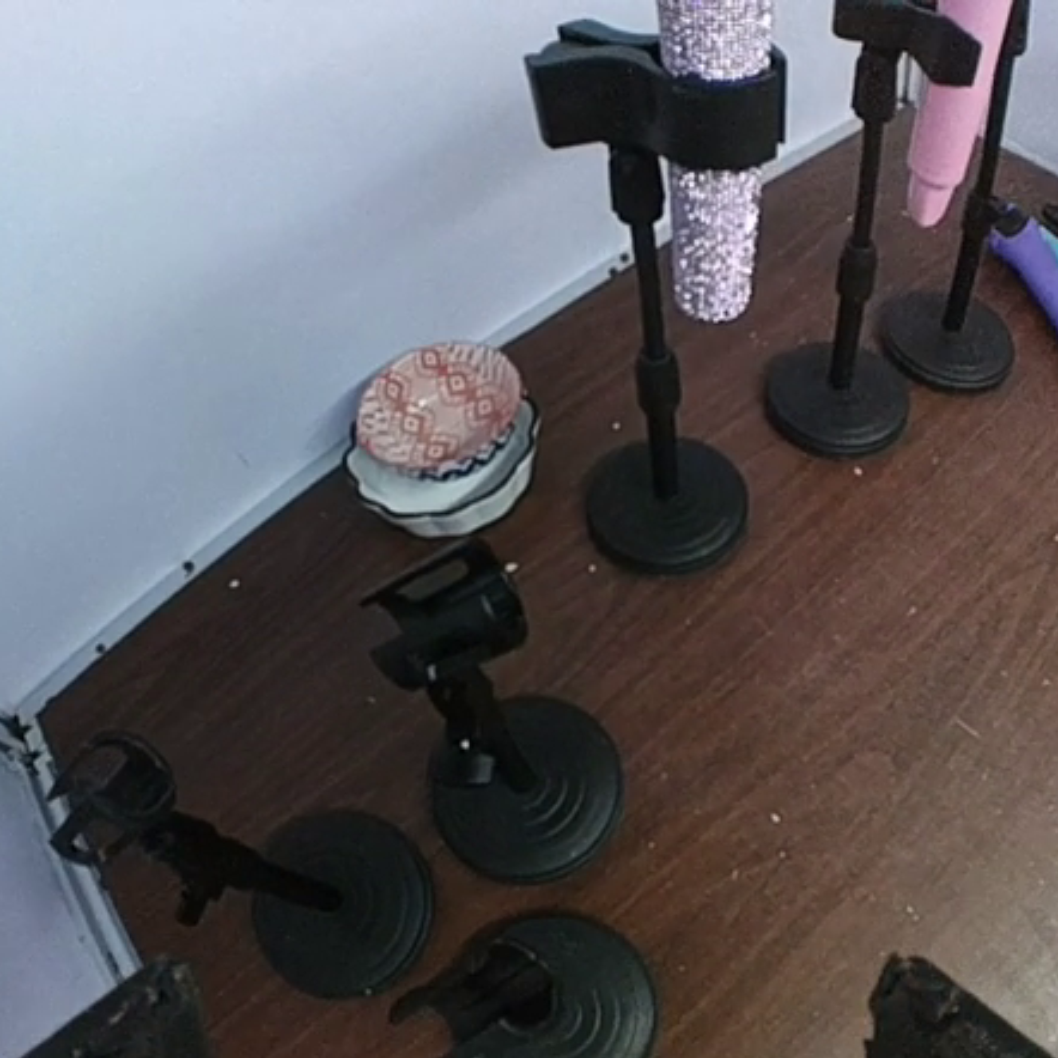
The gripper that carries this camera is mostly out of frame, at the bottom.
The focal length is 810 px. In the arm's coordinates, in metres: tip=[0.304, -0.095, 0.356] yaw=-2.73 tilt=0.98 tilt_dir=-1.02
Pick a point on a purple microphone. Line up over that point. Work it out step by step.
Purple microphone: at (714, 41)
Where the gripper would land: (666, 1029)
Offset right in the picture ~ 0.060 m
Offset up in the picture ~ 0.274 m
Picture right, in the arm's axes = (cos(yaw), sin(yaw)) = (cos(-2.73), sin(-2.73)) = (-0.916, -0.400)
Picture up, in the arm's axes = (-sin(yaw), cos(yaw)) = (0.400, -0.916)
Move = offset right * picture right + offset up * picture up = 0.060 * (-0.916, -0.400) + 0.274 * (0.400, -0.916) = (0.055, -0.275) m
New position = tip + move = (0.304, -0.095) + (0.055, -0.275) = (0.359, -0.370) m
Length of the move = sqrt(0.055**2 + (-0.275)**2) = 0.280 m
Already lined up (within 0.02 m)? 0.280 >= 0.02, so no
